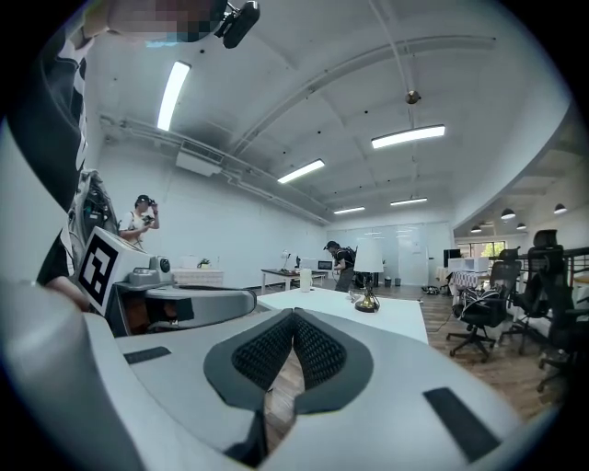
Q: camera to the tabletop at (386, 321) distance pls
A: approx. 0.51 m
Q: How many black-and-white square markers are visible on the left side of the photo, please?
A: One.
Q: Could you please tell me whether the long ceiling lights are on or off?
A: They are on.
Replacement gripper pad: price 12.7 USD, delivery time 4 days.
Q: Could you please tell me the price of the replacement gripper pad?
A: The replacement gripper pad costs 12.7 USD.
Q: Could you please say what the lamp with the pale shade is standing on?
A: A white table.
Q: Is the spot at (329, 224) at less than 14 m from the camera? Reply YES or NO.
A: YES
